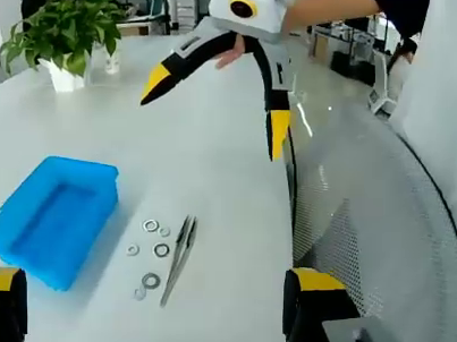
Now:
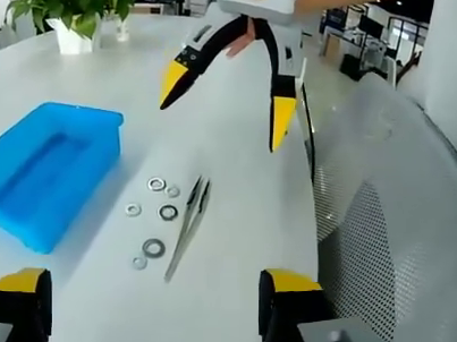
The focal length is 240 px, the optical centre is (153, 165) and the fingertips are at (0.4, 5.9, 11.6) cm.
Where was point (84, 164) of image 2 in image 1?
[87, 216]
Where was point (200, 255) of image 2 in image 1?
[188, 284]
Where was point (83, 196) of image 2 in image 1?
[89, 242]
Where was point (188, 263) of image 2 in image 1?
[180, 291]
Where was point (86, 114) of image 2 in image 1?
[86, 168]
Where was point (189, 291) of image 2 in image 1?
[183, 314]
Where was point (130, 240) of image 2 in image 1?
[131, 275]
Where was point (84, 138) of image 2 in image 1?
[85, 189]
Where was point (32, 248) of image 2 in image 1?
[53, 287]
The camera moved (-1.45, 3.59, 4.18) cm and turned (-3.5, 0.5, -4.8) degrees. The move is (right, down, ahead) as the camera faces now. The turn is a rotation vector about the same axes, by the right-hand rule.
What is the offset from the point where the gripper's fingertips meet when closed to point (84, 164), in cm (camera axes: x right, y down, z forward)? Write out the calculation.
In image 1: (87, 216)
Lens distortion: too large to triangulate
Depth: about 21.1 cm
Right of the camera = (x - centre x) * depth / focal length = (84 - 153) * 21.1 / 240 = -6.1 cm
Down from the camera = (y - centre y) * depth / focal length = (164 - 165) * 21.1 / 240 = -0.1 cm
From the fingertips = (right, down, depth) - fingertips = (-6.1, -0.1, 21.1) - (0.4, 5.9, 11.6) = (-6.5, -6.0, 9.5) cm
Between the fingers? no
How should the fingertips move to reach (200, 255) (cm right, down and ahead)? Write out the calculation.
In image 1: (188, 284)
Lens distortion: large, but it has little effect on this depth
Without the rotation = (188, 284) rotated by (3.5, -0.5, 4.8) degrees = (176, 268)
Disparity in x = 176 - 200 = -24 px
Pixels from centre = 176 - 153 = 23 px
Depth = (focal length * move right - pixels from centre * move ahead) / disparity = (240 * (-1.45) - 23 * 4.18) / (-24) = (-348 - 96.14) / (-24) = -444.14 / (-24) = 18.5 cm
Right of the camera: about 3.9 cm
Down from the camera: about 7.4 cm
From the fingertips = (right, down, depth) - fingertips = (3.9, 7.4, 18.5) - (0.4, 5.9, 11.6) = (3.5, 1.5, 6.9) cm
Between the fingers? no
